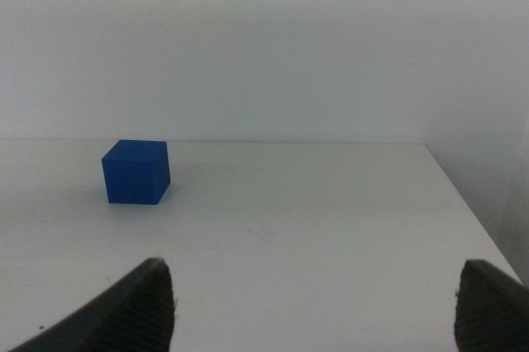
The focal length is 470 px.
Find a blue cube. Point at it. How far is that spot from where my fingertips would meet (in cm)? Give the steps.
Where the fingertips would meet: pixel (315, 293), depth ≈ 11.9 cm
Blue cube: pixel (136, 162), depth ≈ 47.4 cm
Ahead = object depth - fingertip depth = 47.4 - 11.9 = 35.5 cm
Right of the fingertips ≈ -15.7 cm
Down from the fingertips ≈ -3.6 cm
Total distance = √(ahead² + right² + down²) = √(35.5² + (-15.7)² + (-3.6)²) = 39.0 cm
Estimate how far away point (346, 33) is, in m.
0.60
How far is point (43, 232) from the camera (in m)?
0.45
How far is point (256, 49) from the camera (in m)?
0.61
